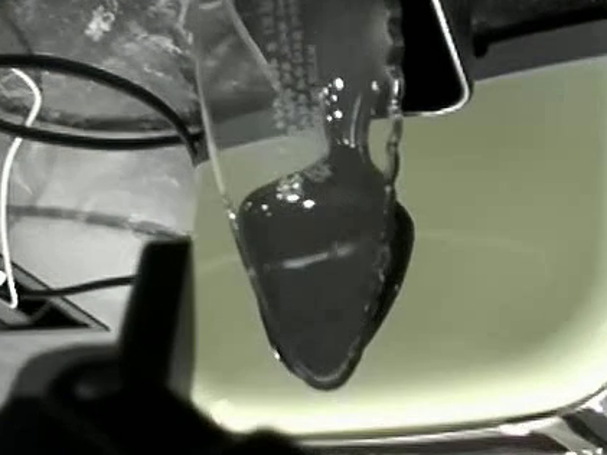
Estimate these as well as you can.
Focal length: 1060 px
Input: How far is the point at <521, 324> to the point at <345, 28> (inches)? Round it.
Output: Straight line: 7 inches.
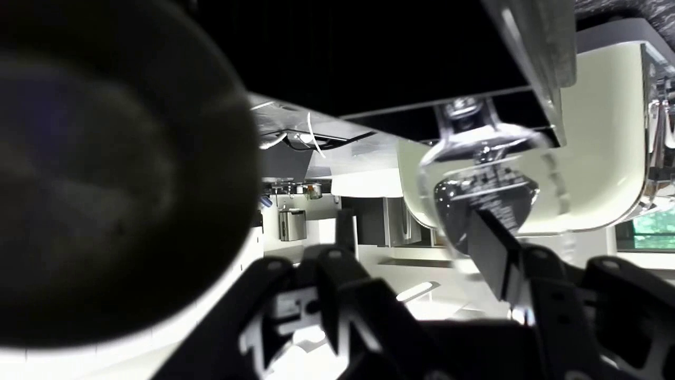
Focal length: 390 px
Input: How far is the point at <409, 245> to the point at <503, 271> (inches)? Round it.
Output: Straight line: 214 inches.
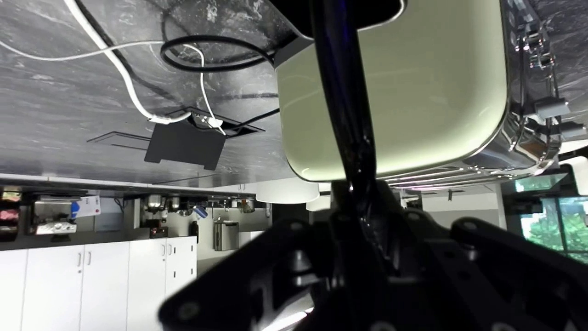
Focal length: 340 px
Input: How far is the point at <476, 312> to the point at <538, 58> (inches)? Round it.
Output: Straight line: 14 inches.
